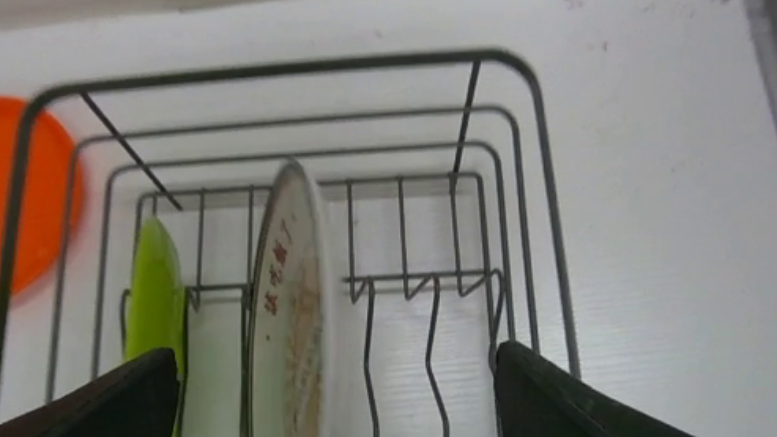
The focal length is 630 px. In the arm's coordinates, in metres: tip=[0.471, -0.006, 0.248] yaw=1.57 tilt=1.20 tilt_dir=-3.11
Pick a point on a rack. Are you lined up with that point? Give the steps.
Rack: pixel (434, 248)
Going straight down, the gripper lands at: (386, 433)
Gap right in the picture ≈ 0.032 m
Gap up in the picture ≈ 0.108 m
Picture right, in the arm's axes = (cos(yaw), sin(yaw)) = (cos(1.57), sin(1.57)) = (0.001, 1.000)
Picture up, in the arm's axes = (-sin(yaw), cos(yaw)) = (-1.000, 0.001)
Move = gap right × picture right + gap up × picture up = 0.032 × (0.001, 1.000) + 0.108 × (-1.000, 0.001) = (-0.108, 0.032) m
Goal = tip + move = (0.471, -0.006) + (-0.108, 0.032) = (0.363, 0.026) m
Length of the move = √((-0.108)² + 0.032²) = 0.113 m
Lined up (within 0.02 m)? 0.113 ≥ 0.02, so no
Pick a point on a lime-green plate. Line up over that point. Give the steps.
Lime-green plate: pixel (156, 287)
Going straight down, the gripper lands at: (386, 433)
Gap right in the picture ≈ -0.085 m
Gap up in the picture ≈ 0.048 m
Picture right, in the arm's axes = (cos(yaw), sin(yaw)) = (cos(1.57), sin(1.57)) = (0.001, 1.000)
Picture up, in the arm's axes = (-sin(yaw), cos(yaw)) = (-1.000, 0.001)
Move = gap right × picture right + gap up × picture up = -0.085 × (0.001, 1.000) + 0.048 × (-1.000, 0.001) = (-0.048, -0.085) m
Goal = tip + move = (0.471, -0.006) + (-0.048, -0.085) = (0.423, -0.091) m
Length of the move = √((-0.048)² + (-0.085)²) = 0.098 m
Already lined up (within 0.02 m)? 0.098 ≥ 0.02, so no
